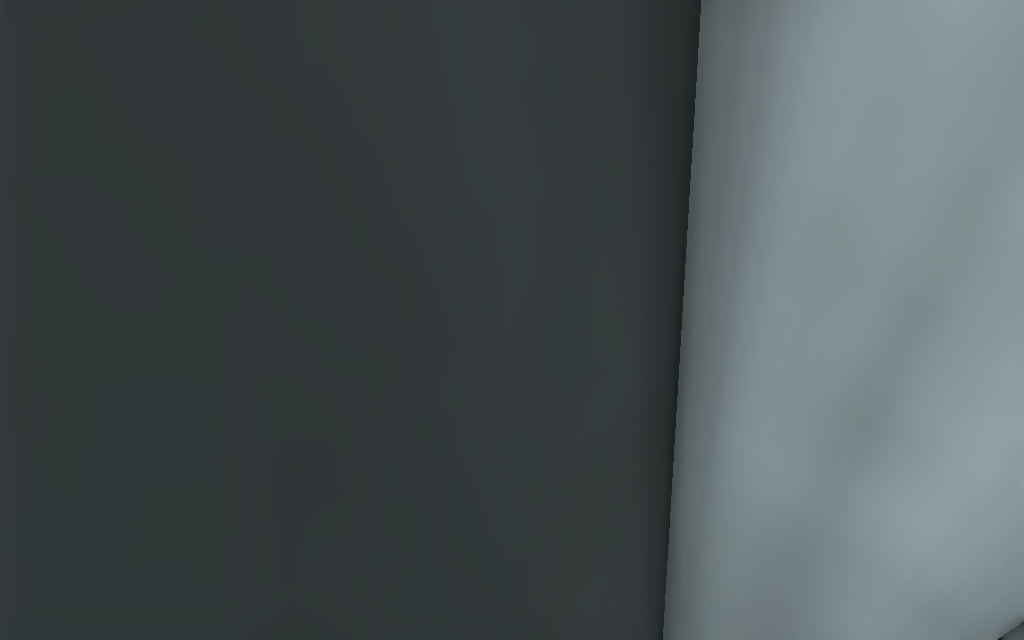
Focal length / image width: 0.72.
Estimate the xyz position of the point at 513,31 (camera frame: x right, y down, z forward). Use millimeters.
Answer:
(0, -50, 130)

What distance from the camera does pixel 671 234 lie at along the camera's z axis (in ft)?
0.80

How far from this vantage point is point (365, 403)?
13.9 centimetres

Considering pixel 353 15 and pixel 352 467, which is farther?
pixel 352 467

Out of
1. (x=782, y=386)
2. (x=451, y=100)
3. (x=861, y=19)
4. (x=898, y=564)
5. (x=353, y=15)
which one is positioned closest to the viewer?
(x=353, y=15)

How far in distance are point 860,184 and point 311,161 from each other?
0.16 m

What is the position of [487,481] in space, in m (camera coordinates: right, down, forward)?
(-0.007, 0.044, 0.202)

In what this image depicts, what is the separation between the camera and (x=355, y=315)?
12.6 centimetres

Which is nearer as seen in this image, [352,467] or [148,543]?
[148,543]

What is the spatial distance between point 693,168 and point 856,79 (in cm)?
6.1

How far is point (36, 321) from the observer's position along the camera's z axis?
3.19 inches

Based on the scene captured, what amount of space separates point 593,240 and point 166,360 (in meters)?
0.12

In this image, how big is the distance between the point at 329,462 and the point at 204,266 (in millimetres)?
53

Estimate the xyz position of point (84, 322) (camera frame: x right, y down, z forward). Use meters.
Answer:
(-0.049, 0.000, 0.086)

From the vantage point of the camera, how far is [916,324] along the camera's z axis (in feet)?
0.74

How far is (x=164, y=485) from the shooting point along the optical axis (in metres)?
0.11

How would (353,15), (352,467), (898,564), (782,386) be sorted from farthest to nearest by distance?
(898,564) > (782,386) > (352,467) > (353,15)

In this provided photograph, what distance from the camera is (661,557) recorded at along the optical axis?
496 mm

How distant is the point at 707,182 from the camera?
23.5cm

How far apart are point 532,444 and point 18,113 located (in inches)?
6.52

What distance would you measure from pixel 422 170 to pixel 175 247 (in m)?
0.04

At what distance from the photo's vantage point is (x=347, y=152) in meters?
0.11

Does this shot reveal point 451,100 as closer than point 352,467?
Yes
